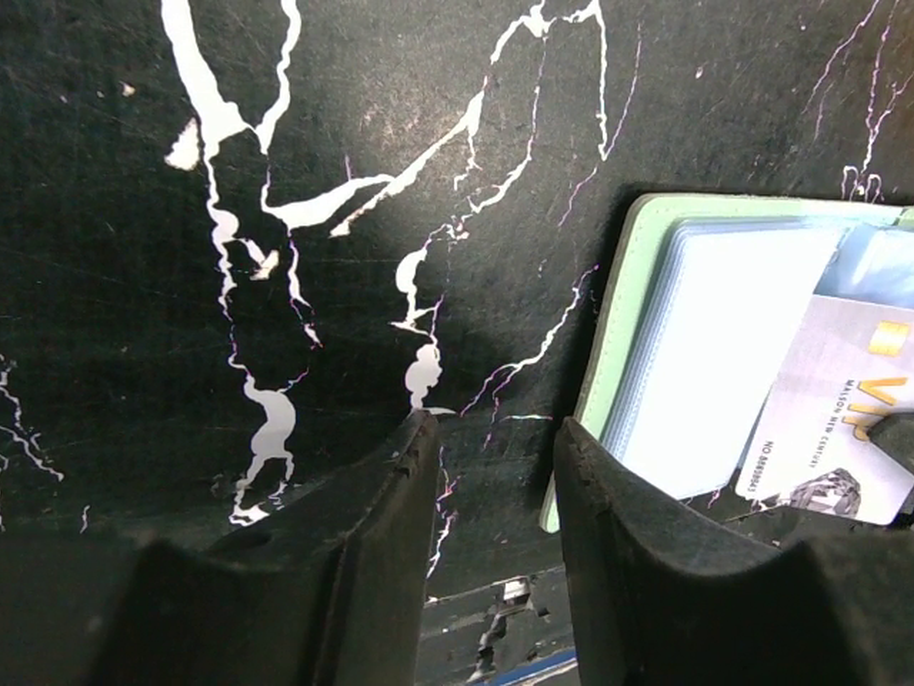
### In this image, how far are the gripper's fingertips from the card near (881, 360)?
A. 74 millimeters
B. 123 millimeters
B. 123 millimeters

